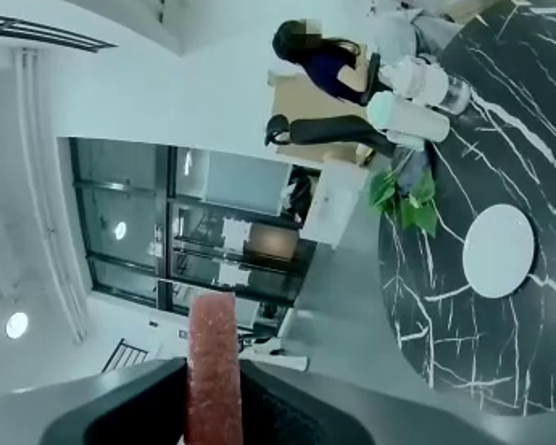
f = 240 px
The spot at pixel (166, 145) — depth?
Answer: ~3.31 m.
Say how much deeper the spot at pixel (87, 168) sits than the spot at pixel (389, 345).
Answer: ~1.99 m.
Say the depth of the spot at pixel (255, 234).
Answer: ~4.04 m.
Depth of the spot at pixel (376, 323) from the viewer?
Answer: ~1.77 m.
